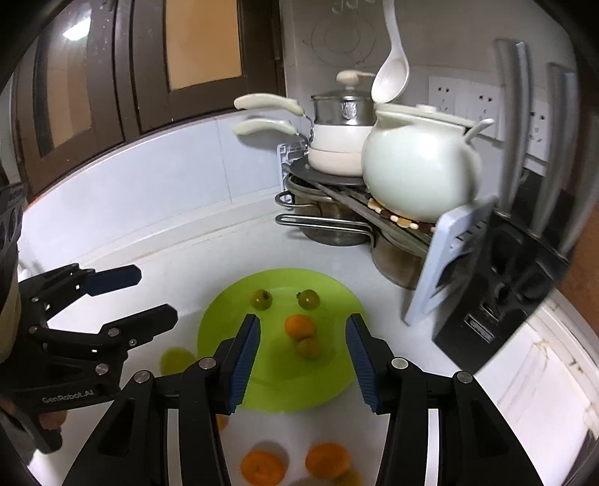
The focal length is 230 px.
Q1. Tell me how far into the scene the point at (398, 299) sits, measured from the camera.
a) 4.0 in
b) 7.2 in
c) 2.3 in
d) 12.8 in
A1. d)

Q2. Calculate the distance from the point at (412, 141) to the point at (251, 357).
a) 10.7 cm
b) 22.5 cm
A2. b)

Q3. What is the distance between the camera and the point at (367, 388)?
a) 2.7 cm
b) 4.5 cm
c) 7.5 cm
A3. c)

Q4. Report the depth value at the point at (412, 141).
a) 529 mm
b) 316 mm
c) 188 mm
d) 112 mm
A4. c)

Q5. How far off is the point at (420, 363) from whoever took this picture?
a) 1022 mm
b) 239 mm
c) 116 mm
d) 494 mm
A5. b)

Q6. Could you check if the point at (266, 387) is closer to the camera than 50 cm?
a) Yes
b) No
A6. a)

